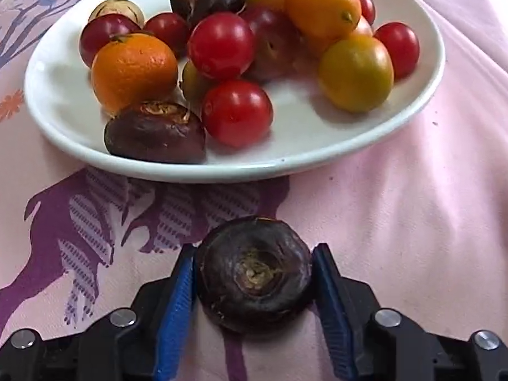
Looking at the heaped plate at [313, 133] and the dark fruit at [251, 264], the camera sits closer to the dark fruit.
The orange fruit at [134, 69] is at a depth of 6 inches.
